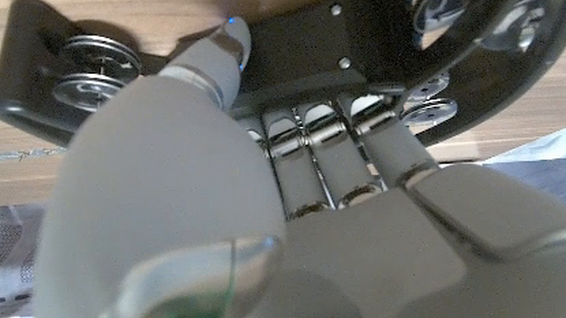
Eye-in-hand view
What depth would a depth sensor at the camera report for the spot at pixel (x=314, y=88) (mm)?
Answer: 115 mm
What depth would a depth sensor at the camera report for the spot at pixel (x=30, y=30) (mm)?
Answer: 106 mm
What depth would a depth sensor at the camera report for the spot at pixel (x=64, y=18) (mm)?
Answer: 119 mm
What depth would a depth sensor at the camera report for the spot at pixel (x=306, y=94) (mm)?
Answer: 117 mm
